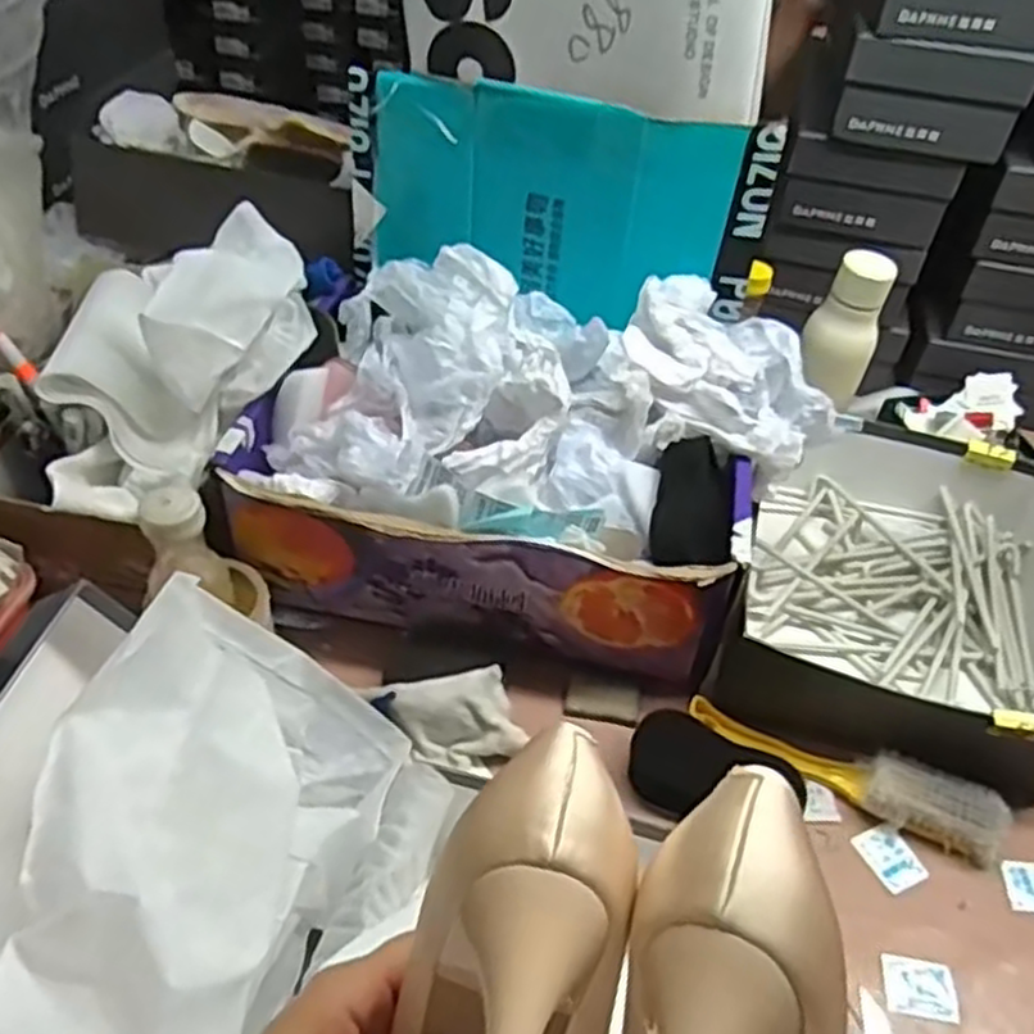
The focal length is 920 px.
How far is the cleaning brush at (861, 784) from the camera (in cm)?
68.4
